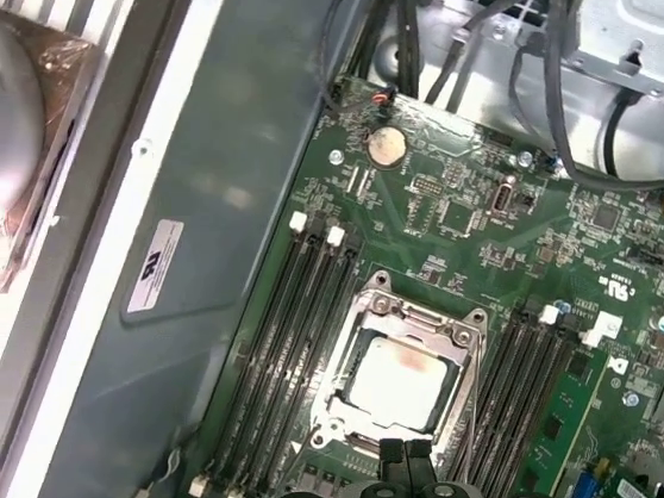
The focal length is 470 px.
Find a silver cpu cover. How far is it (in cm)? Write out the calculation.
Pixel: (402, 362)
Opposite edges: (370, 451), (426, 309)
Size in the image = √((426 − 370)² + (451 − 309)²) = 153 px
Physical size ≈ 8.2 cm
Depth = focal length × physical size ÷ size in the image = 470 × 8.2 ÷ 153 = 25.2 cm
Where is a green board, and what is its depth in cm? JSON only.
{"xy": [564, 243], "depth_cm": 25.2}
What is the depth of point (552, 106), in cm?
20.0
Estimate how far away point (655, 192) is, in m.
0.249
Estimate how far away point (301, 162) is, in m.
0.255
